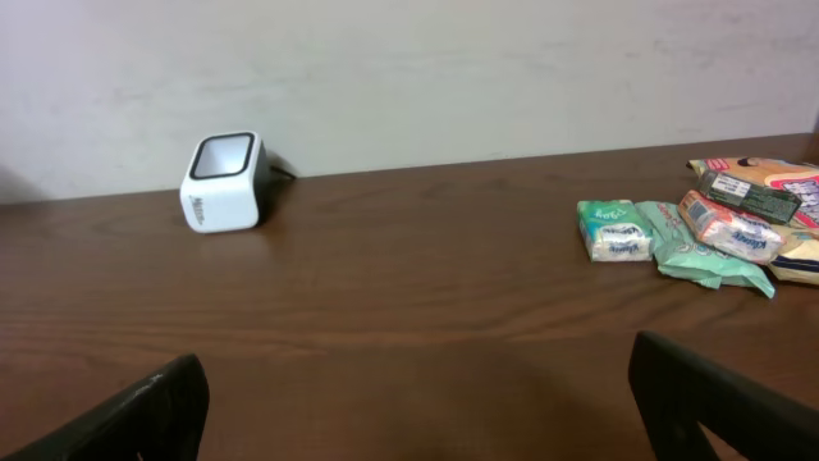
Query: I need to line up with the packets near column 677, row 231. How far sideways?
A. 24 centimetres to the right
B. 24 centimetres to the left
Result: A.
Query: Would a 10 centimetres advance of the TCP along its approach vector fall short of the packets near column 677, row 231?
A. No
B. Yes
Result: B.
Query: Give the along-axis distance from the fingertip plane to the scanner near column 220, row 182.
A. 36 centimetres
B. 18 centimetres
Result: A.
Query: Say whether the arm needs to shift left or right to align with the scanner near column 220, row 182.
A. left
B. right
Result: A.
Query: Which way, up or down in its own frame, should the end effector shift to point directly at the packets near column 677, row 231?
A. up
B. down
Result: B.
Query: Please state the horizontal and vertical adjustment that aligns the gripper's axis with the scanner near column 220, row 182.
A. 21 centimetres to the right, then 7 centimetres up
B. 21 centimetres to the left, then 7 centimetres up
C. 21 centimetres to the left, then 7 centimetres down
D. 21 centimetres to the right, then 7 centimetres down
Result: C.
